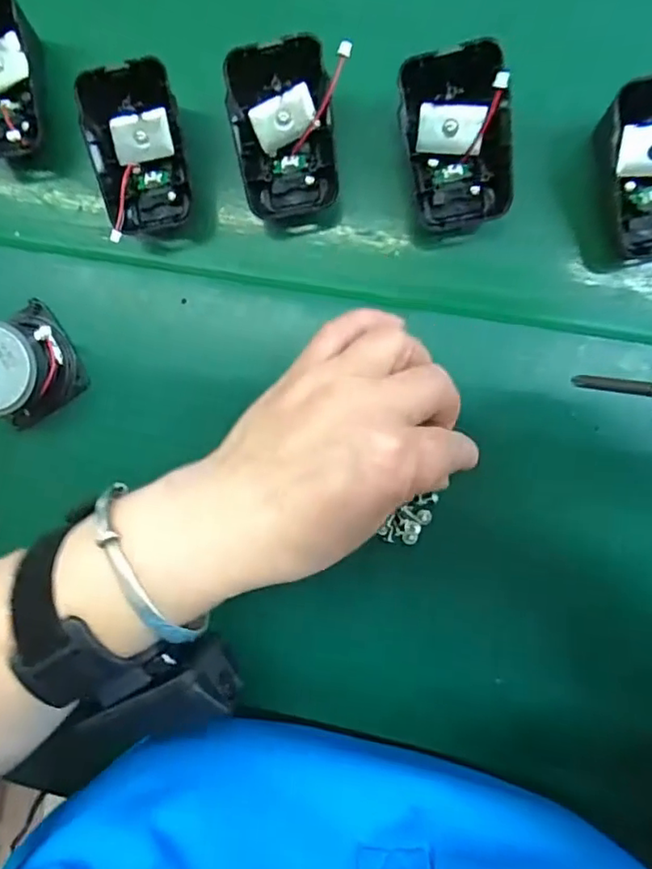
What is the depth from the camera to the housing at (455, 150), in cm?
26.2
